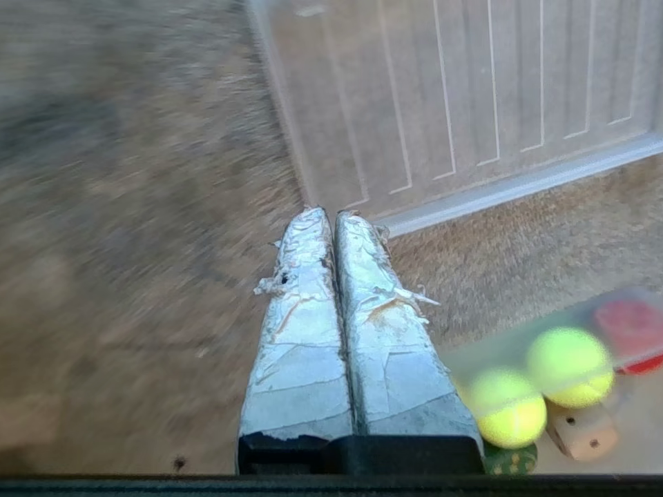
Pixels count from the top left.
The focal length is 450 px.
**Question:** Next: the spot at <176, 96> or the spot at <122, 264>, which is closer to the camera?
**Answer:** The spot at <176, 96>.

